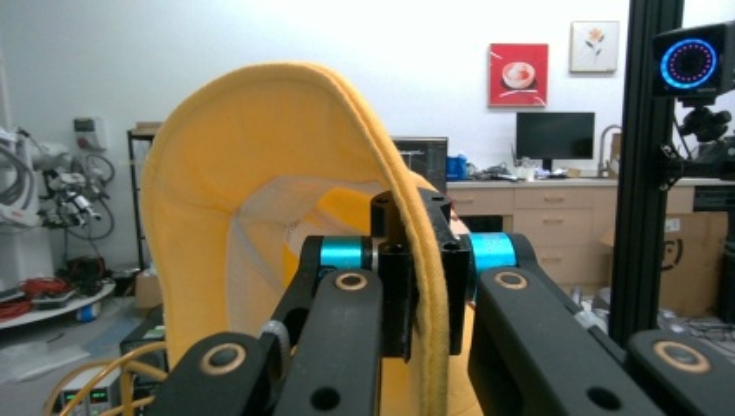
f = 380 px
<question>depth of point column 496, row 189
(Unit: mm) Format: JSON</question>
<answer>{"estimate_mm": 2626}</answer>
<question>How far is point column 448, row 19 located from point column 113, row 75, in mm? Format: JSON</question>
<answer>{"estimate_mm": 2688}</answer>
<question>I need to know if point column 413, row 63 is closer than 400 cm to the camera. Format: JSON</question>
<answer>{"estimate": true}</answer>
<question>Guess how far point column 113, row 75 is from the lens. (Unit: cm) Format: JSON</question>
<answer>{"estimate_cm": 291.3}</answer>
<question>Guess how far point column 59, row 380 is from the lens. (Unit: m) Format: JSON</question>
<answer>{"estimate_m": 1.727}</answer>
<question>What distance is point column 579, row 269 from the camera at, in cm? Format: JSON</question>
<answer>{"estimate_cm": 268.9}</answer>
